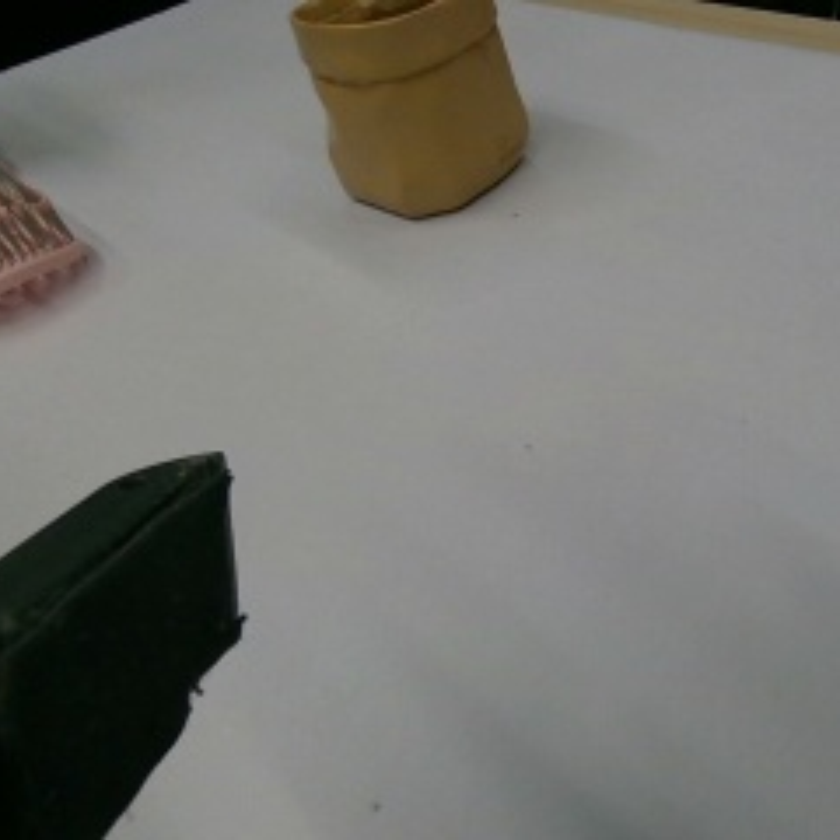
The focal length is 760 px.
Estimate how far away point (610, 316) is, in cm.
25.3
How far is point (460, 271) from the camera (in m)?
0.284
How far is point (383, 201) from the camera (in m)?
0.313
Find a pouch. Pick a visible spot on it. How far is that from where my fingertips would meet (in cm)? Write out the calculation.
Where the fingertips would meet: at (587, 464), depth ≈ 11.2 cm
Pouch: at (411, 106), depth ≈ 28.1 cm
Forward = object depth - fingertip depth = 28.1 - 11.2 = 16.9 cm
Right of the fingertips ≈ -5.2 cm
Down from the fingertips ≈ -12.2 cm
Distance = √(forward² + right² + down²) = √(16.9² + (-5.2)² + (-12.2)²) = 21.5 cm
